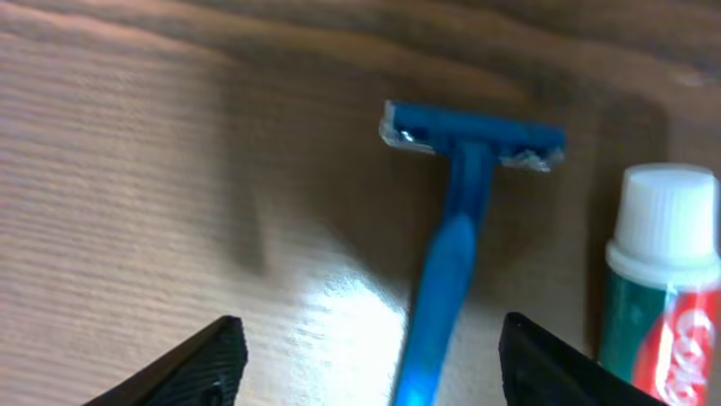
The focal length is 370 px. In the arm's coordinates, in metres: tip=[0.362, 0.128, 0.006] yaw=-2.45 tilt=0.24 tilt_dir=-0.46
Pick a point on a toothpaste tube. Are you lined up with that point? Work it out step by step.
Toothpaste tube: at (661, 255)
Where the gripper would land: (365, 300)
Error right in the image ≈ 0.069 m
Error up in the image ≈ 0.026 m
Image right, in the arm's axes = (cos(yaw), sin(yaw)) = (cos(-2.45), sin(-2.45)) = (-0.770, -0.638)
Image up, in the arm's axes = (-sin(yaw), cos(yaw)) = (0.638, -0.770)
Move = error right × image right + error up × image up = 0.069 × (-0.770, -0.638) + 0.026 × (0.638, -0.770) = (-0.037, -0.064) m
Target = tip + move = (0.362, 0.128) + (-0.037, -0.064) = (0.325, 0.064) m
Distance to move = √((-0.037)² + (-0.064)²) = 0.074 m
Lined up (within 0.02 m)? 0.074 ≥ 0.02, so no
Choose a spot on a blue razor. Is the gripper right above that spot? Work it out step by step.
Blue razor: at (481, 141)
Where the gripper would land: (365, 300)
Error right in the image ≈ 0.028 m
Error up in the image ≈ 0.050 m
Image right, in the arm's axes = (cos(yaw), sin(yaw)) = (cos(-2.45), sin(-2.45)) = (-0.770, -0.638)
Image up, in the arm's axes = (-sin(yaw), cos(yaw)) = (0.638, -0.770)
Move = error right × image right + error up × image up = 0.028 × (-0.770, -0.638) + 0.050 × (0.638, -0.770) = (0.010, -0.056) m
Target = tip + move = (0.362, 0.128) + (0.010, -0.056) = (0.372, 0.072) m
Distance to move = √(0.010² + (-0.056)²) = 0.057 m
Lined up (within 0.02 m)? 0.057 ≥ 0.02, so no
